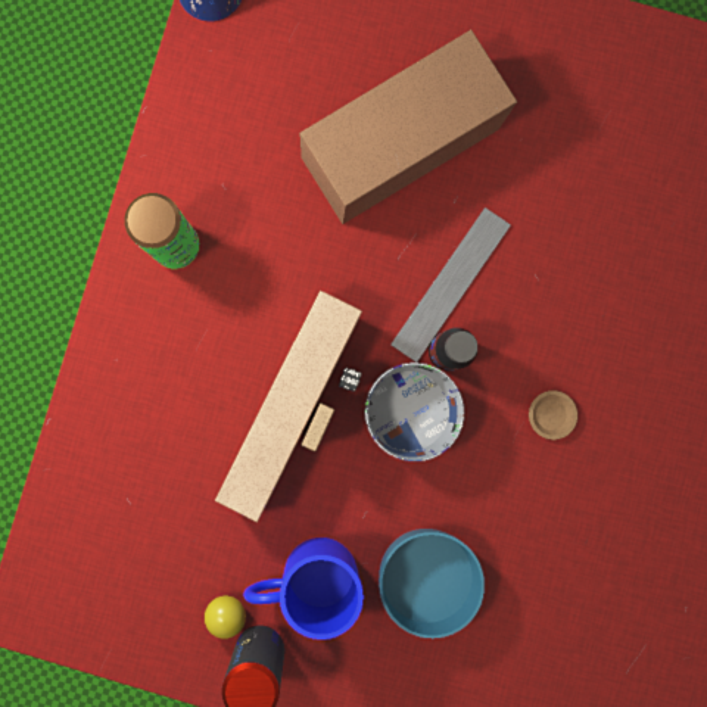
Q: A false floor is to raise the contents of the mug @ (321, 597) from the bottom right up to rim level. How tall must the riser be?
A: 10.2 centimetres.
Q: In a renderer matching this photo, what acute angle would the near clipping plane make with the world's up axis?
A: 86 deg.
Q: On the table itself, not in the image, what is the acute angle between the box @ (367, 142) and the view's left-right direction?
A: 32 deg.
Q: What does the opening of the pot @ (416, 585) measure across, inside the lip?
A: 10.2 centimetres.
